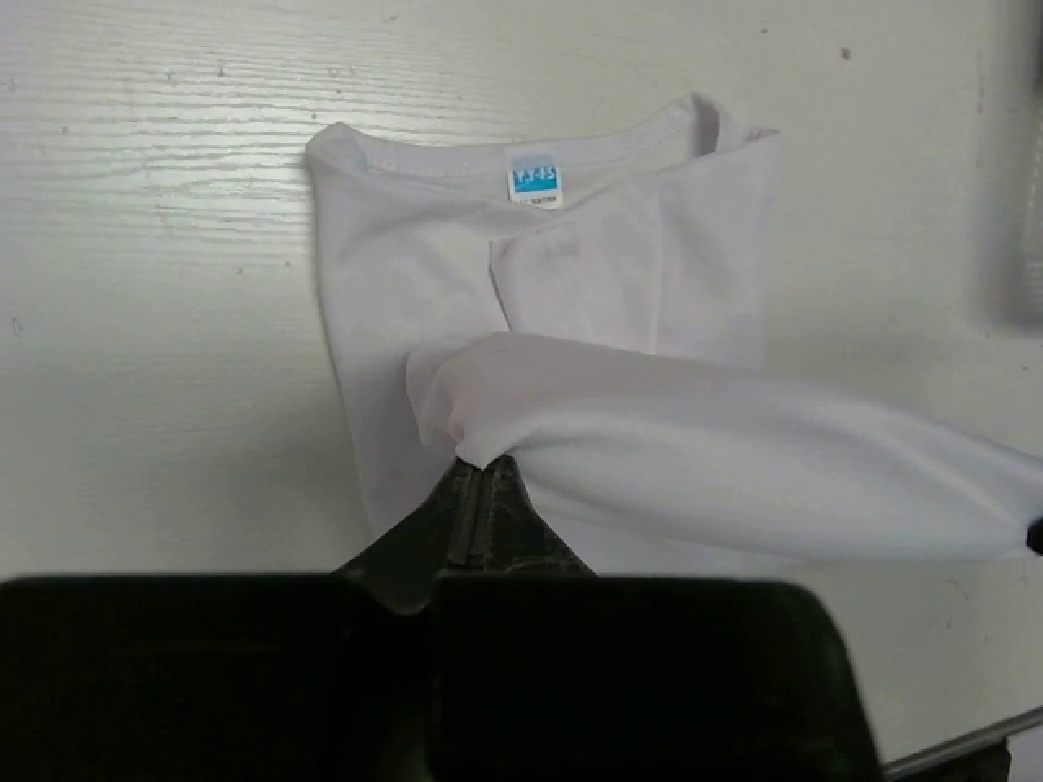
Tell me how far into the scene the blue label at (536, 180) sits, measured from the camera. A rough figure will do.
0.29 metres

